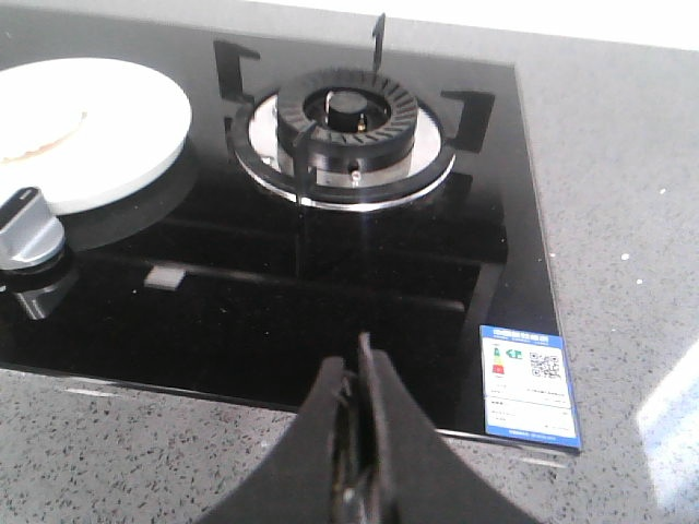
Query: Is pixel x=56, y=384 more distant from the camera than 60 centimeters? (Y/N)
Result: N
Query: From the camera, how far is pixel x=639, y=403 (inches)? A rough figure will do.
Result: 12 inches or so.
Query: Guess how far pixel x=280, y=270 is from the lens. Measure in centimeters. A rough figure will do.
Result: It's about 34 centimeters away.
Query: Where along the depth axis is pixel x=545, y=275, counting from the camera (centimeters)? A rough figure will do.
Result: 35 centimeters, roughly.
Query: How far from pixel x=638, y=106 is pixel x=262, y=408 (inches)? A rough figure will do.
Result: Somewhere around 18 inches.
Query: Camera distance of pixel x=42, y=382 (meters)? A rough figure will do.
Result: That's 0.28 meters.
